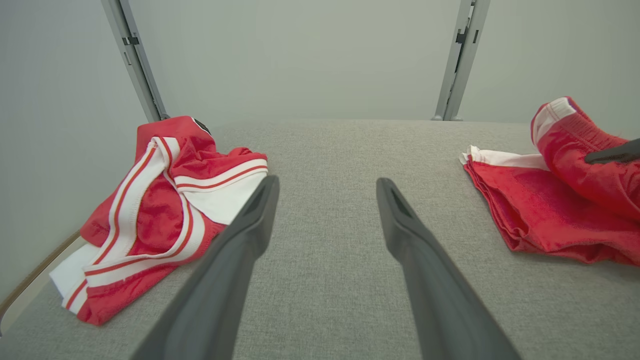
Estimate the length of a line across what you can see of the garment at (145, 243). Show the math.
True size ≈ 21.5 cm
Edge pixels: (97, 324), (211, 136)
Size in pixels = √((211 − 97)² + (324 − 136)²) = 220 px
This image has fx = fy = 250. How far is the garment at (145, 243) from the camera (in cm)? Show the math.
Distance from the camera = focal length × true size / size in pixels = 250 × 21.5 / 220 = 24.4 cm
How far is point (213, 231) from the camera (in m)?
0.223
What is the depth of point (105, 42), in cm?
58.8
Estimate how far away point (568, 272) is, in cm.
19.9
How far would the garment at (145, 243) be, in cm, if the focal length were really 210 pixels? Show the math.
Distance from the camera = focal length × true size / size in pixels = 210 × 21.5 / 220 = 20.5 cm
